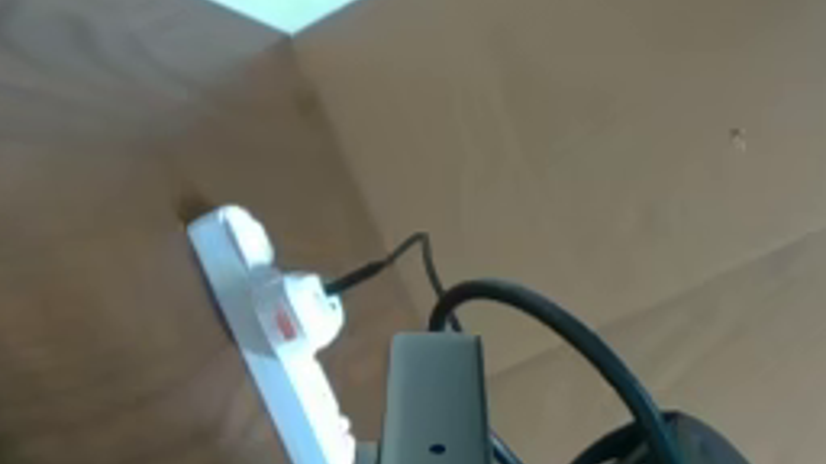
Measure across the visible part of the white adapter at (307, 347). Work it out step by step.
Actual span ≈ 5.8 cm
Edge pixels: (253, 373), (338, 334)
Span in pixels = sqrt((338 - 253)^2 + (373 - 334)^2) = 94 px
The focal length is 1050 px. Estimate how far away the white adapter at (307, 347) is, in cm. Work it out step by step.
Depth = focal length * actual span / span in pixels = 1050 * 5.8 / 94 = 64.8 cm
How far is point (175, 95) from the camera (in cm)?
74.6
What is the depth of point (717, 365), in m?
1.007
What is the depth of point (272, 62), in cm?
100.0
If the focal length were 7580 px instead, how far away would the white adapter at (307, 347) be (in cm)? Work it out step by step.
Depth = focal length * actual span / span in pixels = 7580 * 5.8 / 94 = 467.7 cm
